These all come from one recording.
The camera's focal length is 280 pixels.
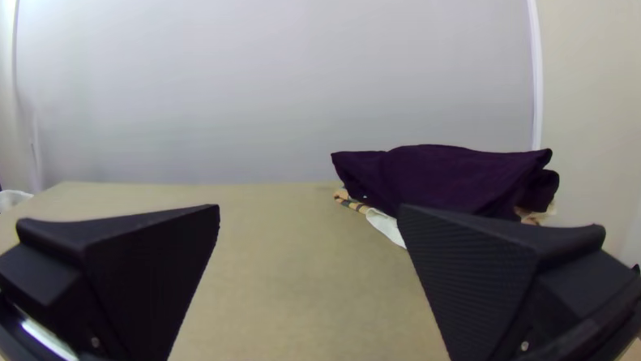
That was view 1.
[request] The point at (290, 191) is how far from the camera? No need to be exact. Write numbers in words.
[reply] Twenty-one inches
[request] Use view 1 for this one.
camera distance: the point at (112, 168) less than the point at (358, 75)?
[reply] No
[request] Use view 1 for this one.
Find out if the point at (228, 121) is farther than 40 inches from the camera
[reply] No
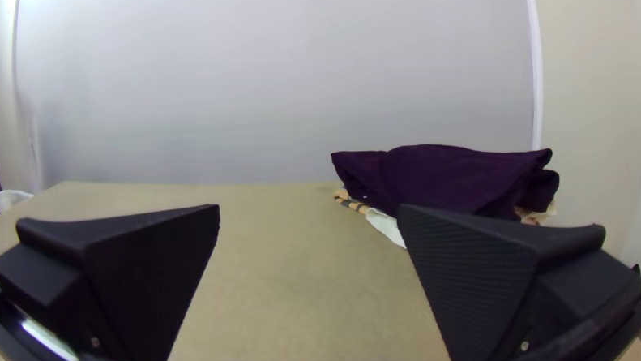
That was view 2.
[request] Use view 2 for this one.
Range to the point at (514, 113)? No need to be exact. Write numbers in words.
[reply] Twenty-three inches
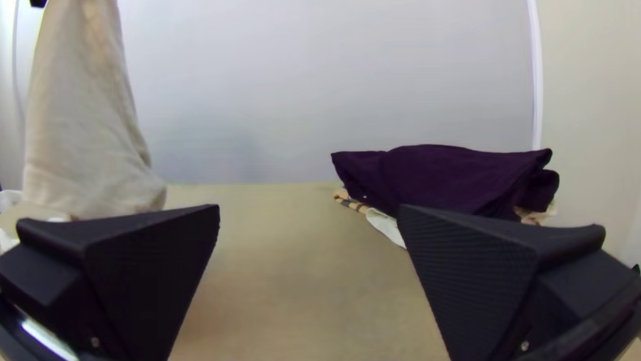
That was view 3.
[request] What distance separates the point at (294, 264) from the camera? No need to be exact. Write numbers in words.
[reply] Thirteen inches
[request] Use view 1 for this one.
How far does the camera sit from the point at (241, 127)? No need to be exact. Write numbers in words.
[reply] Twenty-five inches
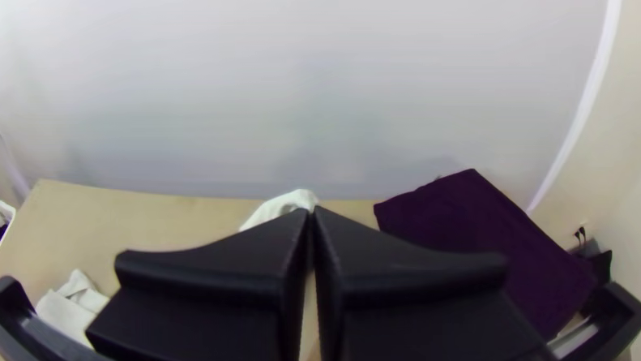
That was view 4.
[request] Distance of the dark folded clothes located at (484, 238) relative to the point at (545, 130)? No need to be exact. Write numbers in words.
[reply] Sixteen inches
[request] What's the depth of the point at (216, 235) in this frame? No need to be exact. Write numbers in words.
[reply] Seventeen inches
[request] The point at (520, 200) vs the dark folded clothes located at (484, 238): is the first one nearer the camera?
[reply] No
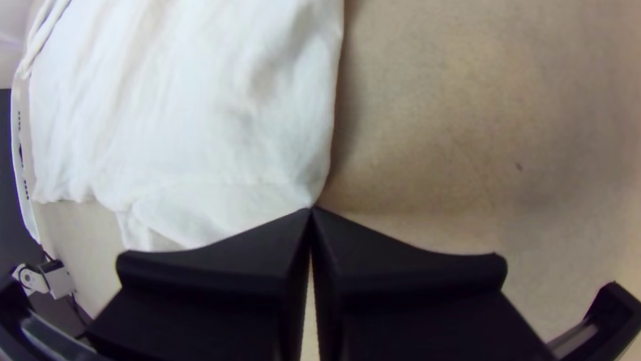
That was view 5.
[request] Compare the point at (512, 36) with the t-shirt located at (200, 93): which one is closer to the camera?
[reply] The point at (512, 36)
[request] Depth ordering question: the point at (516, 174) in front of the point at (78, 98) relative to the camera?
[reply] Yes
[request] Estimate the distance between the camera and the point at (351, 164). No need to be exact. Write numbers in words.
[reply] Four inches
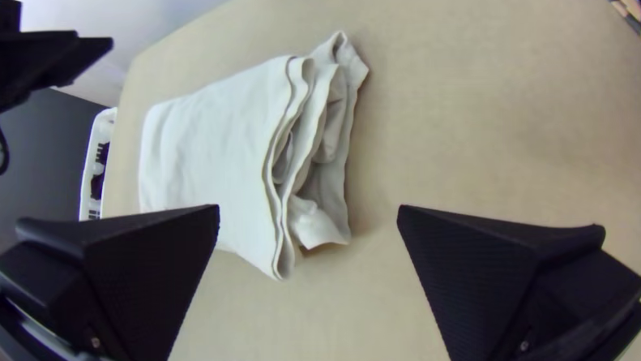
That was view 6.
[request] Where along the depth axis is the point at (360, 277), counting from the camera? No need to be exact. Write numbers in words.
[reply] Eight inches
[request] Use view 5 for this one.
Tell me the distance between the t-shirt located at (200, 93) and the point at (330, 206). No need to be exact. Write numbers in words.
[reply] Three inches
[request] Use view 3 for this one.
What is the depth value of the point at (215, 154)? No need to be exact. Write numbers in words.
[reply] Twenty-six inches
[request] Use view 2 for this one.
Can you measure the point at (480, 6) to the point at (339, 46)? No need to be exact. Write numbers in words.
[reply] Fifteen inches
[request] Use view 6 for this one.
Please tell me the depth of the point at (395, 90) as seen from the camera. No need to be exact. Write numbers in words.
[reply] Eight inches
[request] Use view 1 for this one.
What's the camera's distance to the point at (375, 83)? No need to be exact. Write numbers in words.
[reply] Twenty-three inches
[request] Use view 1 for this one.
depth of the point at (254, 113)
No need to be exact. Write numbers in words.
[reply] Twenty-five inches
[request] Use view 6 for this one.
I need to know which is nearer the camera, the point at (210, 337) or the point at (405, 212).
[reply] The point at (405, 212)
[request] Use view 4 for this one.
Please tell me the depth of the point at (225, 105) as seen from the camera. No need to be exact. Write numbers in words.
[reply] Eighteen inches
